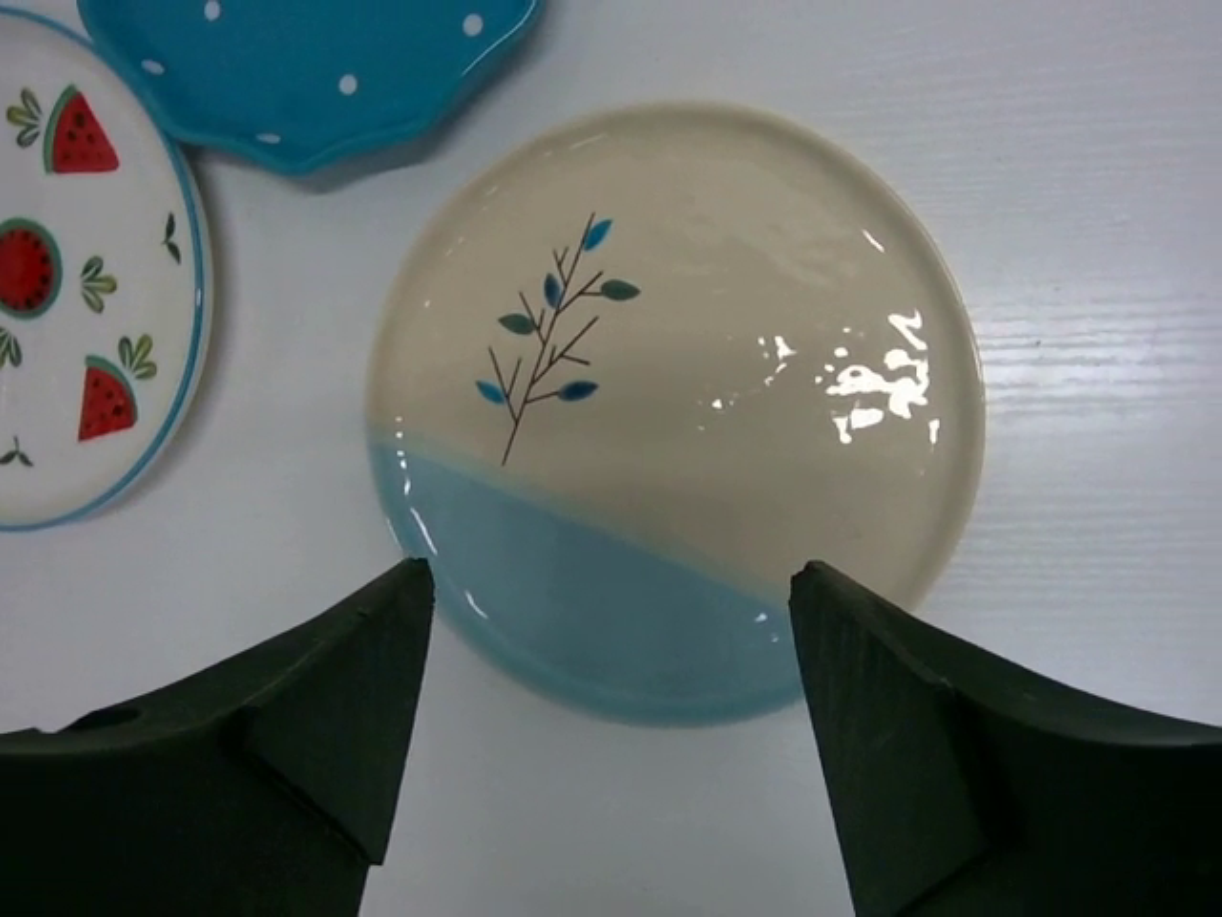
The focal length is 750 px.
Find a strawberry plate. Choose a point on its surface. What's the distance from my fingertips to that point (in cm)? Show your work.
Where the fingertips would meet: at (611, 577), depth ≈ 14.9 cm
Strawberry plate: at (104, 256), depth ≈ 29.9 cm
Ahead = object depth − fingertip depth = 29.9 − 14.9 = 15.0 cm
Right of the fingertips ≈ -20.7 cm
Down from the fingertips ≈ -10.7 cm
Distance = √(ahead² + right² + down²) = √(15.0² + (-20.7)² + (-10.7)²) = 27.7 cm
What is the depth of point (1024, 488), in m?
0.235
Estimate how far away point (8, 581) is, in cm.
33.7
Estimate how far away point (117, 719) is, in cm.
7.5
